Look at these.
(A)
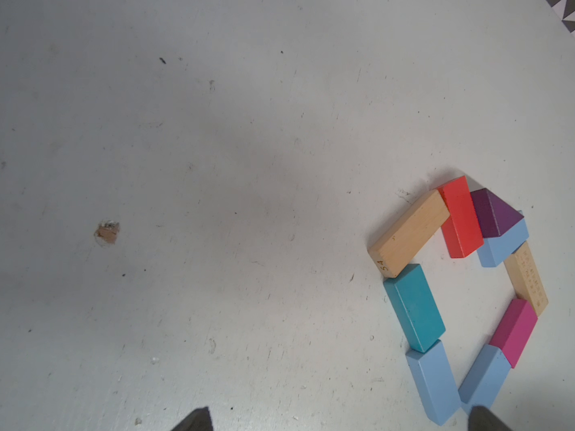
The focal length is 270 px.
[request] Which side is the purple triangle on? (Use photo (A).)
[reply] right
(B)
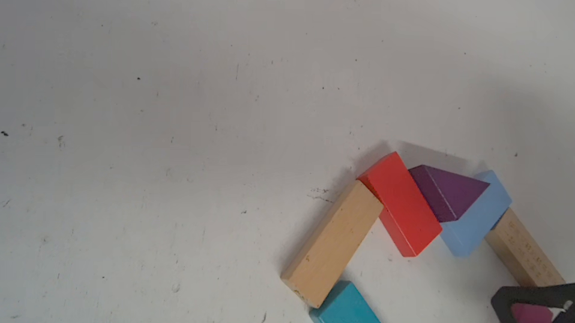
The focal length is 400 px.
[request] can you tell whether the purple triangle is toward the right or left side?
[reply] right
